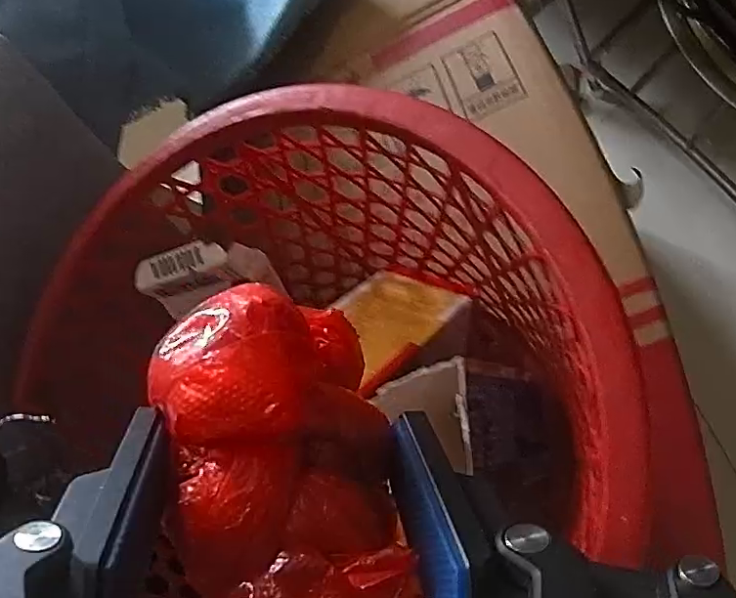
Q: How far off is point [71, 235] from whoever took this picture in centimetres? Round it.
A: Approximately 25 cm.
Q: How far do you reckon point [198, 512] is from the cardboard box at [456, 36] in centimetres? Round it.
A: About 30 cm, straight-line.
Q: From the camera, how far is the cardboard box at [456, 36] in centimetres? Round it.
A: That's 32 cm.
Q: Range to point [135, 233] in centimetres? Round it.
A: Point [135, 233] sits about 23 cm away.
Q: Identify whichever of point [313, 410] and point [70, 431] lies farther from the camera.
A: Point [70, 431].
